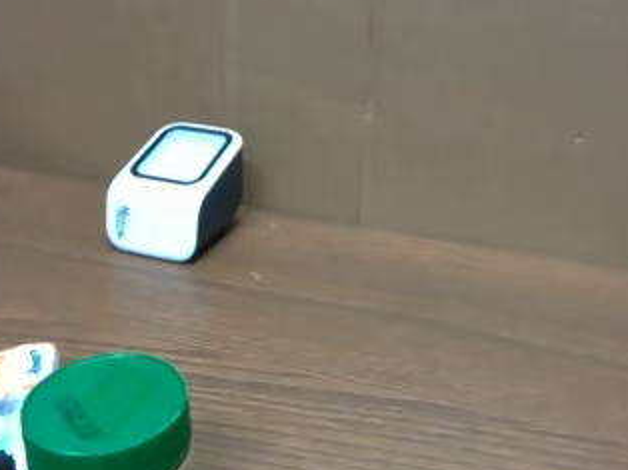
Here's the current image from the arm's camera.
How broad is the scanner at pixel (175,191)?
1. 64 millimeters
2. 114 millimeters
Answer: 2
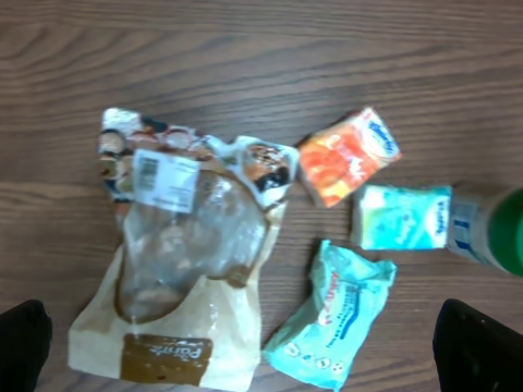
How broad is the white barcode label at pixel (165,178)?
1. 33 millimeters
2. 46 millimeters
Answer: 2
